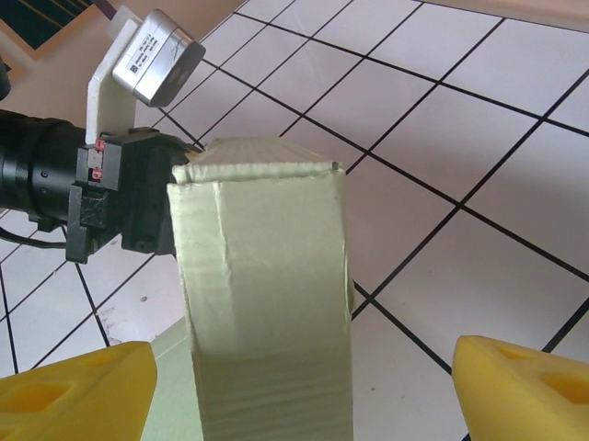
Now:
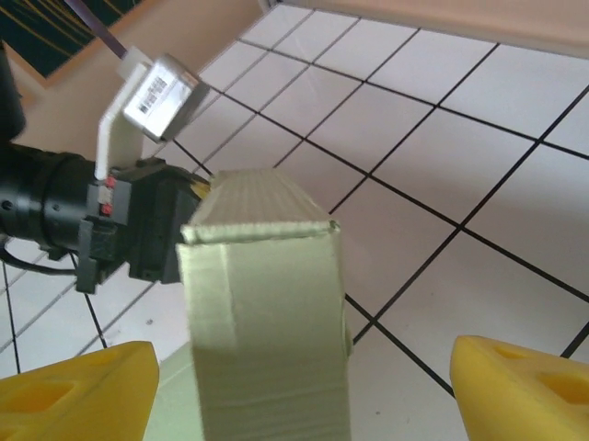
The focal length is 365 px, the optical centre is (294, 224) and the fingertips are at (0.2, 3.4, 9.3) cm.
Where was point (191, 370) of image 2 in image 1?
[187, 343]
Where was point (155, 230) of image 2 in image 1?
[149, 198]
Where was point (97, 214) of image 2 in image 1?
[86, 179]
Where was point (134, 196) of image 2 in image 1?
[125, 160]
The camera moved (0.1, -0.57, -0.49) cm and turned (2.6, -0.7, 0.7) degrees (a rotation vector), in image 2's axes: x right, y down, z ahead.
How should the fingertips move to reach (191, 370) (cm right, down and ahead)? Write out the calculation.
In image 1: (187, 343)
Lens distortion: small
Corrected for the turn = (187, 343) rotated by (-2.6, 0.7, -0.7) degrees = (192, 362)
Shift in y = 362 - 370 = -8 px, too small to triangulate
Depth ~ 22.3 cm
Right of the camera = (x - centre x) * depth / focal length = (191 - 294) * 22.3 / 365 = -6.3 cm
Down from the camera = (y - centre y) * depth / focal length = (370 - 224) * 22.3 / 365 = 8.9 cm
Offset = (right, down, depth) - fingertips = (-6.3, 8.9, 22.3) - (0.2, 3.4, 9.3) = (-6.5, 5.5, 13.0) cm
Between the fingers? no
